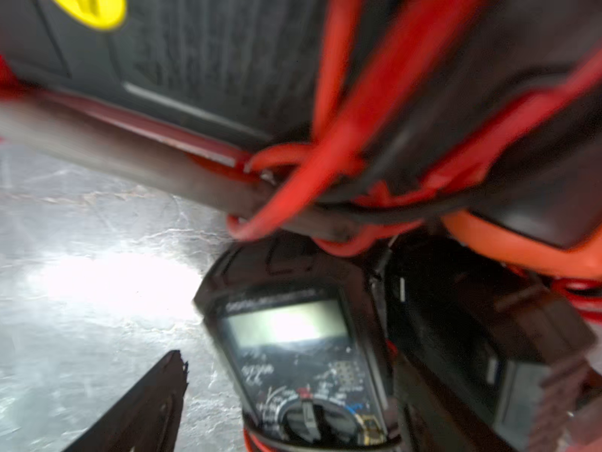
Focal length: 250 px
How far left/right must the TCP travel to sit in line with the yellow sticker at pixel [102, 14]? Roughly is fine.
It's 3 centimetres to the left.
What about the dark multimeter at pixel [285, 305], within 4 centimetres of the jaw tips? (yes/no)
Yes
